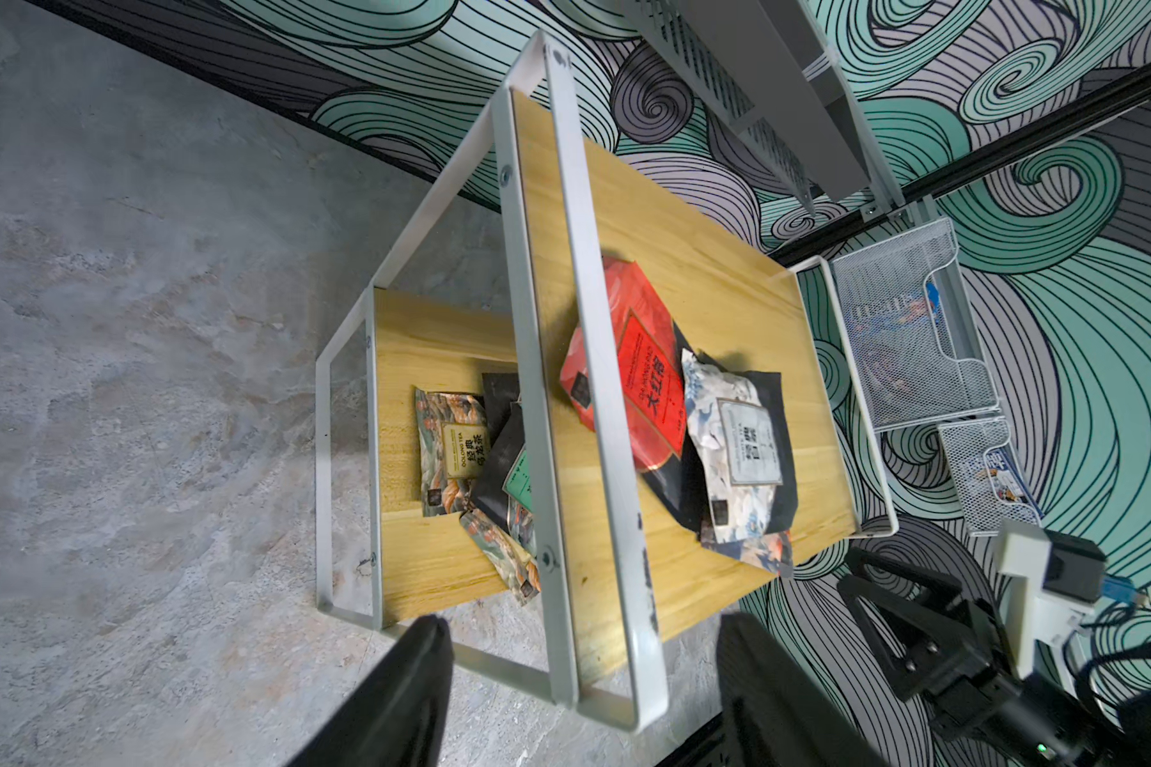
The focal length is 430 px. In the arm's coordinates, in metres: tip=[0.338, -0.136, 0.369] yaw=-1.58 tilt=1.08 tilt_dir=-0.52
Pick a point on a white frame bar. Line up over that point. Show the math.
White frame bar: at (544, 57)
Where the gripper would land: (278, 602)
Gap right in the picture ~ -0.020 m (as if seen from straight overhead; perspective puts the point's pixel right of the landing spot)
Gap up in the picture ~ 0.164 m
Picture right, in the arm's axes = (cos(yaw), sin(yaw)) = (cos(-1.58), sin(-1.58)) = (-0.009, -1.000)
Picture up, in the arm's axes = (-sin(yaw), cos(yaw)) = (1.000, -0.009)
Move = gap right * picture right + gap up * picture up = -0.020 * (-0.009, -1.000) + 0.164 * (1.000, -0.009) = (0.164, 0.019) m
New position = tip + move = (0.338, -0.136) + (0.164, 0.019) = (0.502, -0.117) m
Distance to move = sqrt(0.164**2 + 0.019**2) = 0.165 m
Lined up to begin with (within 0.02 m)? 0.165 >= 0.02, so no
